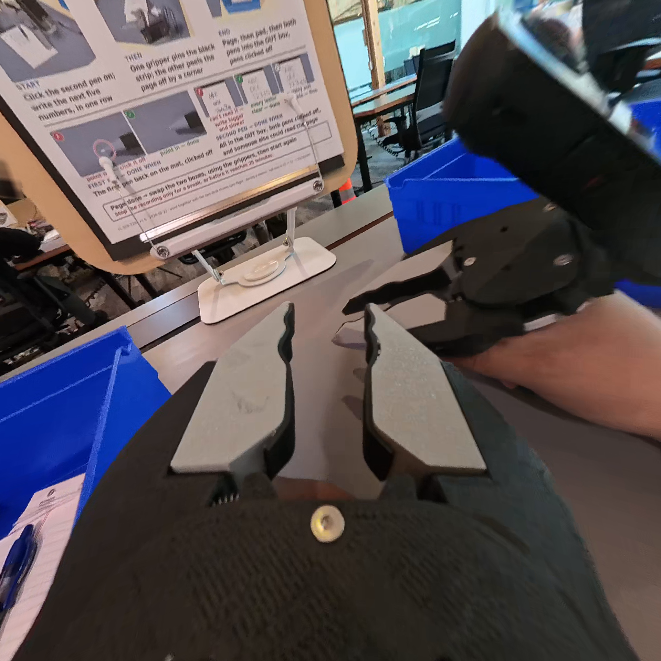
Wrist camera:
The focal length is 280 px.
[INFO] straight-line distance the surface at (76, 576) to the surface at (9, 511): 33.7 cm.
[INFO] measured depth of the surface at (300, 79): 30.1 cm.
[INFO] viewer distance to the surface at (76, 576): 4.7 cm.
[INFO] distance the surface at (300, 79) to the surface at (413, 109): 273.2 cm.
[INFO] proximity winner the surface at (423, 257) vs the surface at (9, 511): The surface at (423, 257).
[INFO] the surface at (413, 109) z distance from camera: 237.4 cm.
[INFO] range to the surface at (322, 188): 33.5 cm.
